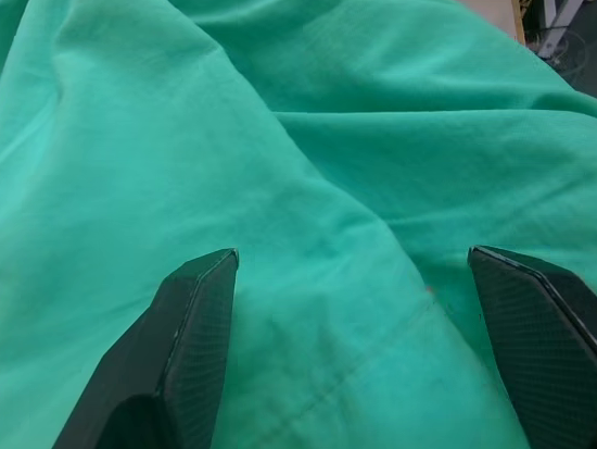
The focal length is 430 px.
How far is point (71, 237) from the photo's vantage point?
11.4cm

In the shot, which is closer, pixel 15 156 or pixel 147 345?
pixel 147 345

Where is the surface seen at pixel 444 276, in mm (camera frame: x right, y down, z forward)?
(36, 13, 105)

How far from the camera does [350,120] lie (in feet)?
0.392

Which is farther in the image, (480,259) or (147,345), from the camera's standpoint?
(480,259)

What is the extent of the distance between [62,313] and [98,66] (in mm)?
82

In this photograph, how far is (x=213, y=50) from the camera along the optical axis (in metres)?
0.134

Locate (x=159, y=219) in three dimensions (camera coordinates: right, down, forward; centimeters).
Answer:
(-3.8, -0.2, 11.8)

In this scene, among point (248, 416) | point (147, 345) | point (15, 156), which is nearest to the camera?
point (147, 345)

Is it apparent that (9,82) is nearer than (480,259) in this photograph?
No

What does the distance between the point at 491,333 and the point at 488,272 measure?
13 mm

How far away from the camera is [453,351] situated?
8.9cm

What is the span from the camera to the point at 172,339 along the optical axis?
6.7cm

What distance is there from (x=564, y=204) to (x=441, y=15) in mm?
67

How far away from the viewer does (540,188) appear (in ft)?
0.335

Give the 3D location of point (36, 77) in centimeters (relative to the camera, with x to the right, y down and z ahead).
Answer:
(-9.0, -5.0, 14.7)

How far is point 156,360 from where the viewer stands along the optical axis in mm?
63

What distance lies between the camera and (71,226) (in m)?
0.116

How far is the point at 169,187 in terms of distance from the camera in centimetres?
12.1

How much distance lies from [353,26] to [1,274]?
0.400 feet

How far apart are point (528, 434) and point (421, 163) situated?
0.221 feet

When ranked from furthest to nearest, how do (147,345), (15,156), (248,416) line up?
(15,156) > (248,416) > (147,345)

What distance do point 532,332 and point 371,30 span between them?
0.321 feet
